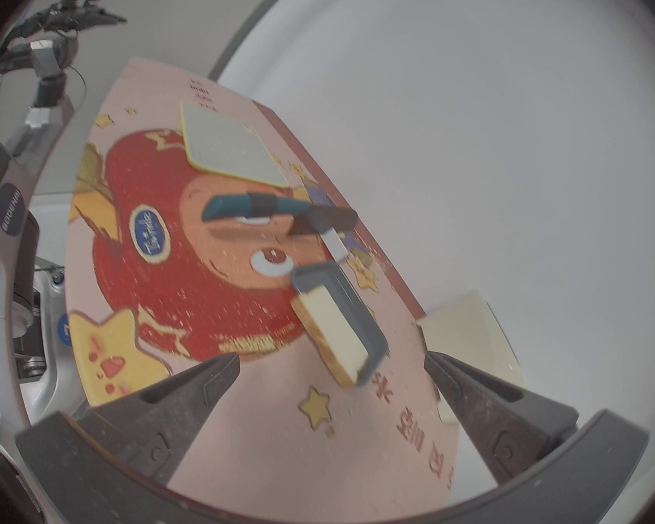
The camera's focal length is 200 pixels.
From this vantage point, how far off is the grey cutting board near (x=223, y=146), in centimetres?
approximately 30.2cm
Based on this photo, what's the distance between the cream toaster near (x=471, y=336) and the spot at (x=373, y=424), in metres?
approximately 0.253m
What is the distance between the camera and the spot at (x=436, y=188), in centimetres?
approximately 45.9cm
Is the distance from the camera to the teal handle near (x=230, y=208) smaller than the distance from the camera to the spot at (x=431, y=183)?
yes
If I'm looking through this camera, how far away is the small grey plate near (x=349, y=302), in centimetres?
approximately 29.8cm
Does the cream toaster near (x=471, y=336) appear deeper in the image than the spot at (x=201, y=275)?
yes
